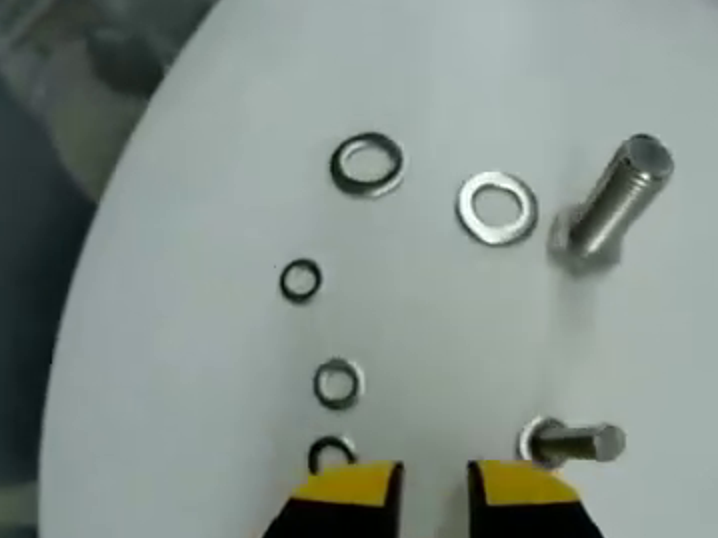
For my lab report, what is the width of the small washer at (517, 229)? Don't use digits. Four centimetres
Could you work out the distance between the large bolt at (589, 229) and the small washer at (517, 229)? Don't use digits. Three centimetres
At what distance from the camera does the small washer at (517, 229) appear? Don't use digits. Eighteen centimetres
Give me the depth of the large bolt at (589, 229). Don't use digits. Fifteen centimetres
